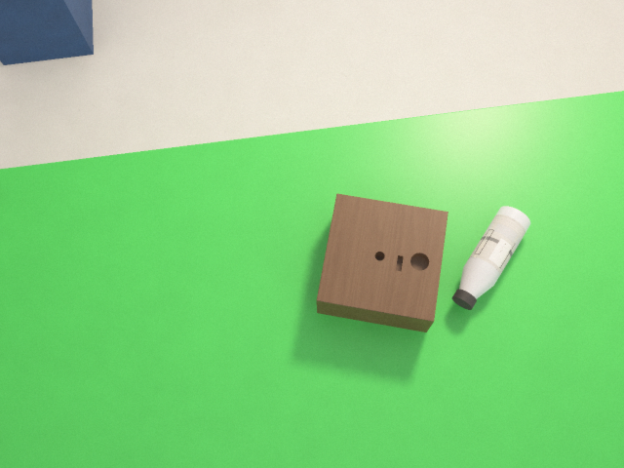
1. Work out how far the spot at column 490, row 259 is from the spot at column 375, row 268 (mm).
157
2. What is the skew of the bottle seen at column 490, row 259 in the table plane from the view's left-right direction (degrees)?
56
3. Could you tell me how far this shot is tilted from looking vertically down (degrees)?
20
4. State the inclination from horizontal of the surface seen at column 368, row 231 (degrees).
0
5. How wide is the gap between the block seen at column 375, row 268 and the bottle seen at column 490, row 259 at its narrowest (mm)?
25
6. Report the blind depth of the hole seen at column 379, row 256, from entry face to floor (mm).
19
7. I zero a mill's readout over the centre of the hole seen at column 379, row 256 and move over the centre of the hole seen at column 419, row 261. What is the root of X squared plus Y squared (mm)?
52
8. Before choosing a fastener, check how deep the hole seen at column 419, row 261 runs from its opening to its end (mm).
15
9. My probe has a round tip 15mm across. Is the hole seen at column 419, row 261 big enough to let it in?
yes
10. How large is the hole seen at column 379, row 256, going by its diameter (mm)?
13
